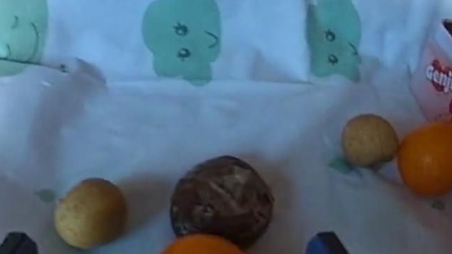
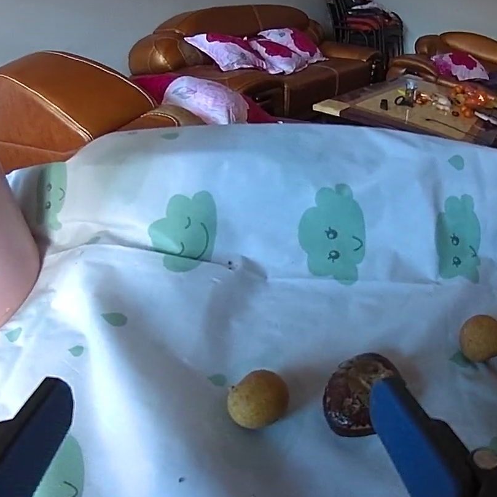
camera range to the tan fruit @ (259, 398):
149 millimeters.
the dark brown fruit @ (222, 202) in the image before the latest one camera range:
150 millimeters.
